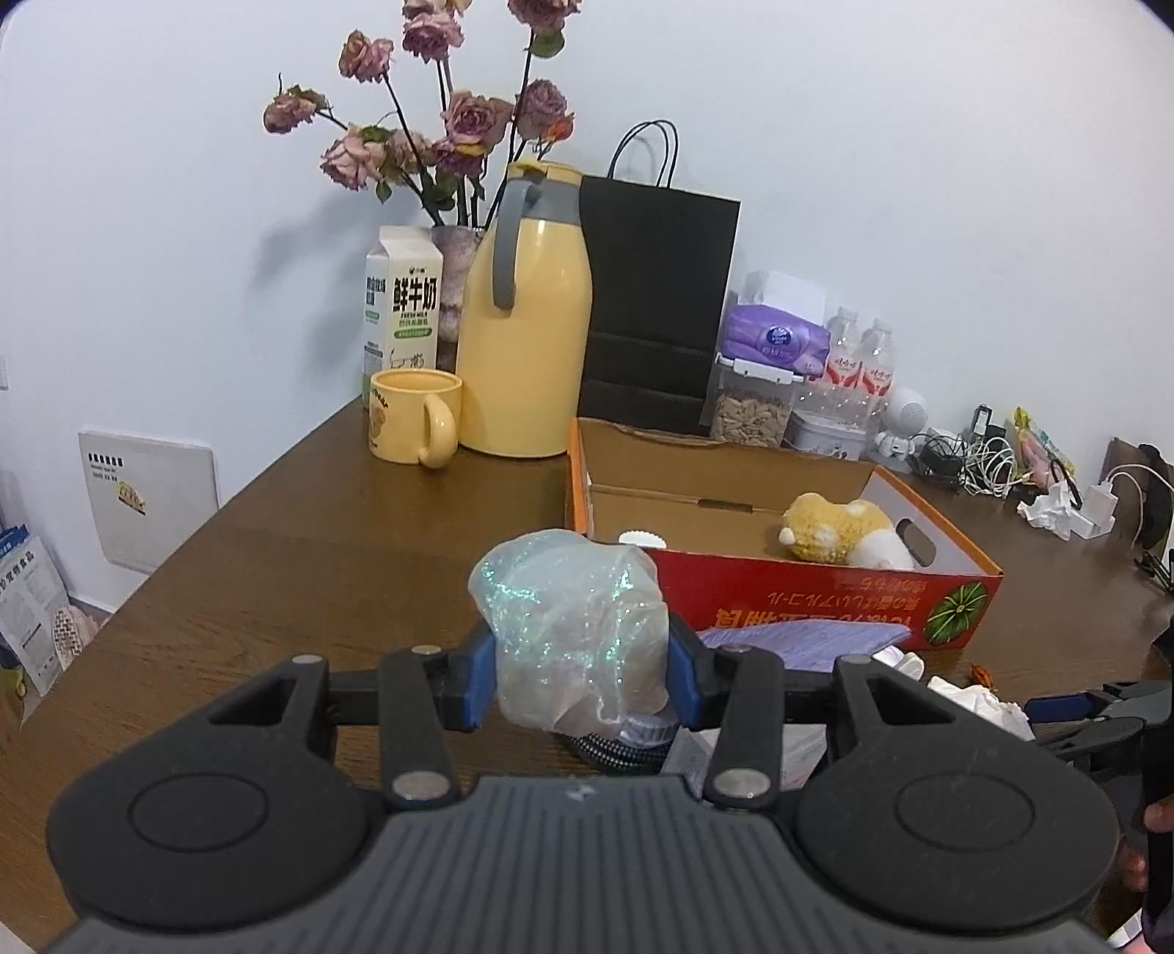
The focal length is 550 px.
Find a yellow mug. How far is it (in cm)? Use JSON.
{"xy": [413, 405], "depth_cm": 49.6}
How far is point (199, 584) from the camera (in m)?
0.30
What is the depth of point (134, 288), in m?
0.70
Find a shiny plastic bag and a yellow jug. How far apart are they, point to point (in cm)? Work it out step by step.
Shiny plastic bag: at (577, 614), depth ≈ 12.9 cm
Yellow jug: at (527, 289), depth ≈ 50.2 cm
Difference in the image plane ≈ 23.0 cm
Depth difference = 50.2 − 12.9 = 37.3 cm
Total distance = √(difference in the image plane² + depth difference²) = √(23.0² + 37.3²) = 43.8 cm
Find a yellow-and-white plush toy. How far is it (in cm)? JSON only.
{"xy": [821, 531], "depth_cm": 42.5}
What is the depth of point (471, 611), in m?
0.34
